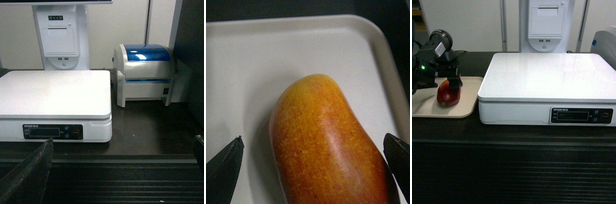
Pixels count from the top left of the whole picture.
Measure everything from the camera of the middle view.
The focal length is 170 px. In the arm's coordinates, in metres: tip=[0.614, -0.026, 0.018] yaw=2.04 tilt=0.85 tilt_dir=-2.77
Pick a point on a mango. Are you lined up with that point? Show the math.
Mango: pixel (327, 145)
Spot straight below the gripper: (312, 144)
Gap right in the picture ≈ 0.003 m
Gap up in the picture ≈ -0.003 m
Picture right, in the arm's axes = (cos(yaw), sin(yaw)) = (cos(2.04), sin(2.04)) = (-0.452, 0.892)
Picture up, in the arm's axes = (-sin(yaw), cos(yaw)) = (-0.892, -0.452)
Move = gap right × picture right + gap up × picture up = 0.003 × (-0.452, 0.892) + (-0.003) × (-0.892, -0.452) = (0.001, 0.004) m
Target = tip + move = (0.614, -0.026) + (0.001, 0.004) = (0.615, -0.022) m
Length of the move = √(0.001² + 0.004²) = 0.004 m
Lined up (within 0.02 m)? 0.004 < 0.02, so yes
